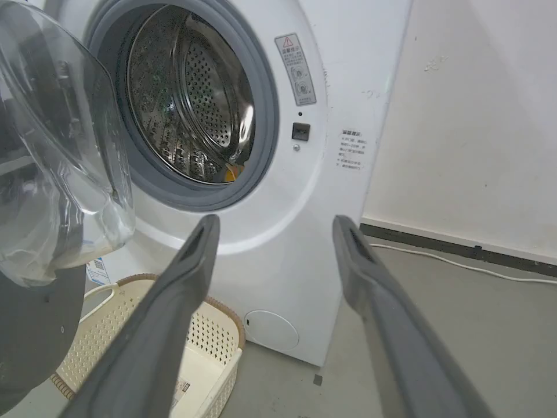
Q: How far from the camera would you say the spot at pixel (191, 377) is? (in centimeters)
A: 55.7
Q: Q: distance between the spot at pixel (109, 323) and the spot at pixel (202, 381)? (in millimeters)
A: 220
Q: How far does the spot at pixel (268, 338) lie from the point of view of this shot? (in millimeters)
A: 576
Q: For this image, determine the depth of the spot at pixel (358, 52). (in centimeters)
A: 29.4
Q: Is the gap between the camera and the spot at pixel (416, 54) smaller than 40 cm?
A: no
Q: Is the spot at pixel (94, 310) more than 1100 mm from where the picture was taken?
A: no
